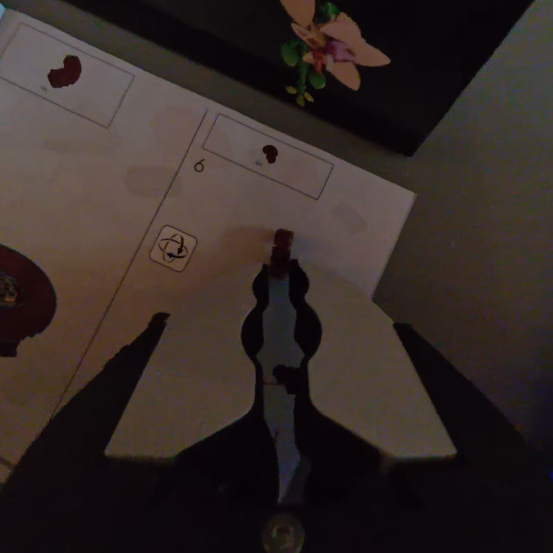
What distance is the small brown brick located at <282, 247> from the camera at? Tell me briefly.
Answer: Maybe 139 millimeters.
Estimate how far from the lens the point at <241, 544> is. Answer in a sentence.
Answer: Its depth is about 47 millimeters.
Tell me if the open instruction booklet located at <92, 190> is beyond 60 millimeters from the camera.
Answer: Yes
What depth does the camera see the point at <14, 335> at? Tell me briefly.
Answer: 145 millimeters.
